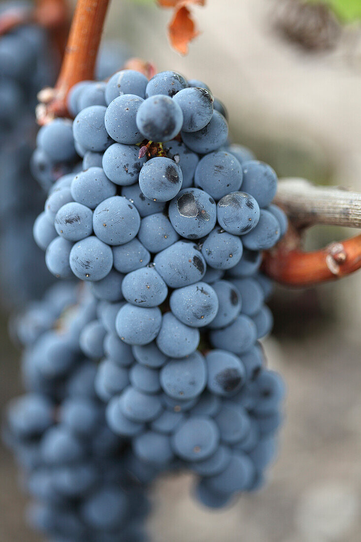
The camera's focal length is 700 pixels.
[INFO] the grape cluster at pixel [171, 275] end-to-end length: 0.122 metres
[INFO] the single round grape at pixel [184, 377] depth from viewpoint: 0.202 metres
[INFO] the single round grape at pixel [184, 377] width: 0.013 metres
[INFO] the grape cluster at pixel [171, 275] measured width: 0.063 metres
